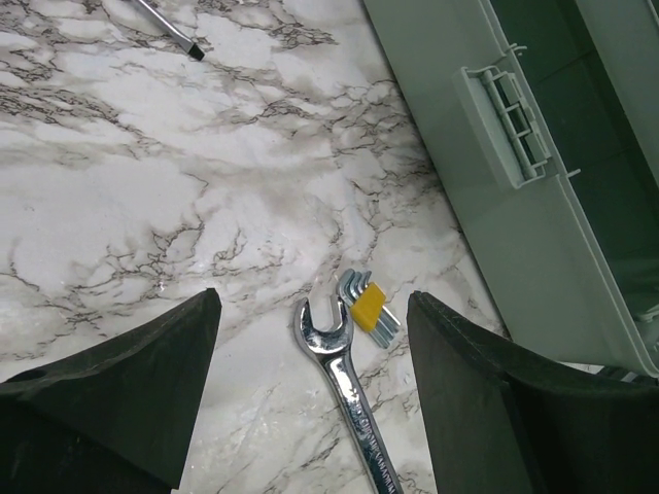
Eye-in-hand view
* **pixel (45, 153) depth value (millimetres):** 208
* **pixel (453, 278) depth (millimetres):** 361
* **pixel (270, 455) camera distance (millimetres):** 233
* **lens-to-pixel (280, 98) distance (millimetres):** 304
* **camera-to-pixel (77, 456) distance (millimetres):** 66
